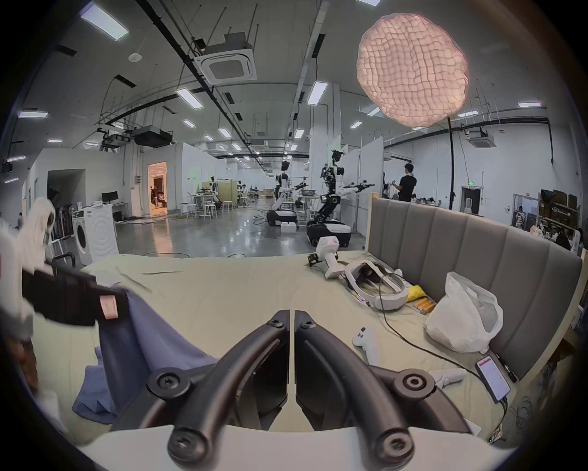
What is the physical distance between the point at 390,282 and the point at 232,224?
408.4 cm

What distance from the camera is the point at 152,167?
17.042 feet

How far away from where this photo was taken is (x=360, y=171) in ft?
10.10

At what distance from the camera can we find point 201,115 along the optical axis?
5.19 meters

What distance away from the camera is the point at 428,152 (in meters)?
4.98

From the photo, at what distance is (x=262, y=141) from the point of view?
681.6 centimetres

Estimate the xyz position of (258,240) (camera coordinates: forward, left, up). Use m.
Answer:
(2.980, 0.632, -0.082)

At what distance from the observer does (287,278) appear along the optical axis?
2.483 feet

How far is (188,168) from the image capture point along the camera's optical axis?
5775mm

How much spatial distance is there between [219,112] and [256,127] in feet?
6.13

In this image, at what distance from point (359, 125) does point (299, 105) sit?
260.9 cm

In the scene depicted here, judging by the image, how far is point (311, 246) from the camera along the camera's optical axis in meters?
2.73

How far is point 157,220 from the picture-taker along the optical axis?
4.60 m

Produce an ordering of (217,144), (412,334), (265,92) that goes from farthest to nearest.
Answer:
(217,144) > (265,92) > (412,334)

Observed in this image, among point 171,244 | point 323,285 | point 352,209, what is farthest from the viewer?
point 352,209

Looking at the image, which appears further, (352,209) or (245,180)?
(245,180)

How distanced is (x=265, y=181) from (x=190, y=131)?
13.251ft

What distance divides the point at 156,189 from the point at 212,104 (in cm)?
403.6

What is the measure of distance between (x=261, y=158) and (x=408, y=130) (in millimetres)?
6452

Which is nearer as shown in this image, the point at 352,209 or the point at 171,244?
the point at 171,244

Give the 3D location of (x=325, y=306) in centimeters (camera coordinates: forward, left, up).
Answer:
(56.1, -10.6, -24.1)

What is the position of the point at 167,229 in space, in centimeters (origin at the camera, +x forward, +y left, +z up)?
(368.2, 323.2, 16.2)

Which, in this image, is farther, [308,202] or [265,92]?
[265,92]
